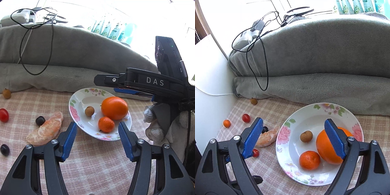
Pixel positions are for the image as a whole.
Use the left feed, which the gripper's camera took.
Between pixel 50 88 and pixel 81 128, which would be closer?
pixel 81 128

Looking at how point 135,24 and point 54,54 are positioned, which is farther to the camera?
point 135,24

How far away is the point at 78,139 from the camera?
0.621 ft

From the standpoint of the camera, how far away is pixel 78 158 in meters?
0.154

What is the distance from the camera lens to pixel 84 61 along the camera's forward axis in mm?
289

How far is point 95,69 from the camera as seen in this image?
0.321m

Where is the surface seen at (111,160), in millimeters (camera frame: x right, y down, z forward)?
(32, 140, 169)

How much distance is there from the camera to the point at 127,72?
0.088m

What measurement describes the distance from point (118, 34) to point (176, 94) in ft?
2.258

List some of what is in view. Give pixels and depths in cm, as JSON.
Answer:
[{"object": "peeled orange segment", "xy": [45, 130], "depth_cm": 14.9}]

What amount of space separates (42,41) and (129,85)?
0.266 metres

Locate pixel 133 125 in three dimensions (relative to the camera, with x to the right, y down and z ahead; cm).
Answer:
(12.0, 9.3, 28.5)

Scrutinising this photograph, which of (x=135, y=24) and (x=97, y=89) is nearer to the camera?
(x=97, y=89)

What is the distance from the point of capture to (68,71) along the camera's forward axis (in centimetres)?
26.1

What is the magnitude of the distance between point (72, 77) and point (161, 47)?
236mm

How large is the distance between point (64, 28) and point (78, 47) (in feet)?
0.262

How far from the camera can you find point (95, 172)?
138 millimetres

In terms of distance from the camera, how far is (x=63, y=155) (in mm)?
63
